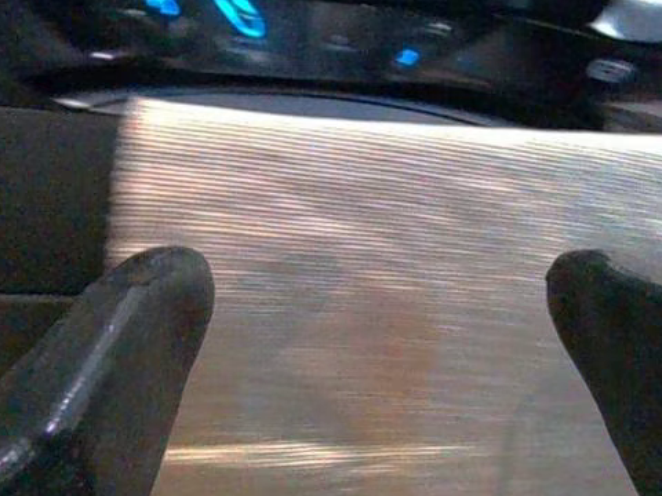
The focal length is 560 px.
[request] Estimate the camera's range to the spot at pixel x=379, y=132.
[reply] 17 centimeters
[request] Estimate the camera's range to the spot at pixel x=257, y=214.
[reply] 16 centimeters
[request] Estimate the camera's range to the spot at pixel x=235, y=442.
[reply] 19 centimeters
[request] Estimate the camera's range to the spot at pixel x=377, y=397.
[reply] 20 centimeters
